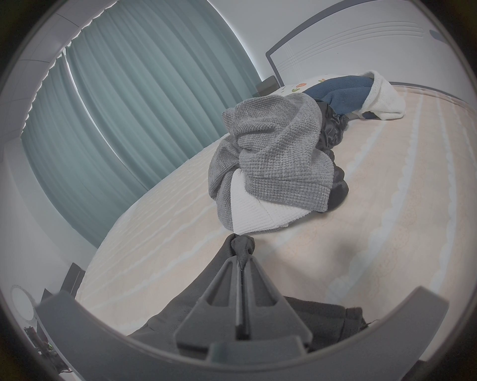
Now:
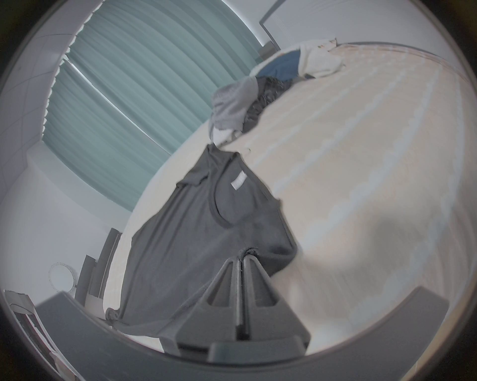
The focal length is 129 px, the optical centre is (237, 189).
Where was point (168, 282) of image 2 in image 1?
out of view
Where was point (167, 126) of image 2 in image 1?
[148, 157]
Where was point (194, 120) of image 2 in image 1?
[180, 155]
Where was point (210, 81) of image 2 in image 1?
[203, 113]
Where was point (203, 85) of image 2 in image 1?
[196, 116]
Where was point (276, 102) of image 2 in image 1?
[347, 148]
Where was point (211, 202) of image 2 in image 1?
out of view
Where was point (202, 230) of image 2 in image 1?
out of view
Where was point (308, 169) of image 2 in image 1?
out of view
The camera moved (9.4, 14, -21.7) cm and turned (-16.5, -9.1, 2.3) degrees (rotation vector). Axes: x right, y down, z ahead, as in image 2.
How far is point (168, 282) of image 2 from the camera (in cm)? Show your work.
In image 1: out of view, so can't triangulate
Estimated depth ≈ 17.9 cm
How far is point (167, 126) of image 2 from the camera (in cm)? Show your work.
In image 1: (148, 157)
Lens distortion: too large to triangulate
Estimated depth ≈ 137.4 cm
